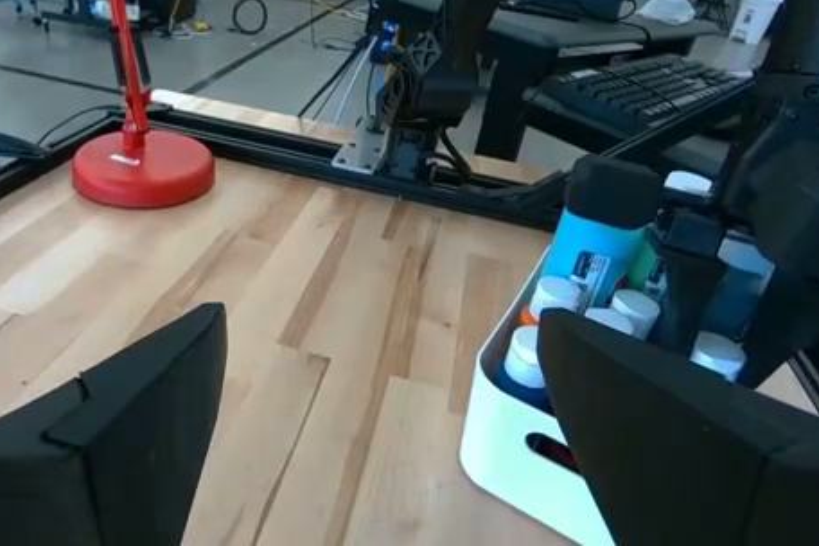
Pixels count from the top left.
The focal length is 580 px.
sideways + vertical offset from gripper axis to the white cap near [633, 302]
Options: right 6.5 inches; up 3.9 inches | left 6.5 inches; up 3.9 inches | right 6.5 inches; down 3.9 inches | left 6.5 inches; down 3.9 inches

right 6.5 inches; down 3.9 inches

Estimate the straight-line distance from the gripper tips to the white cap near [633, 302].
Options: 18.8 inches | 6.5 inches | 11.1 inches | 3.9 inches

11.1 inches

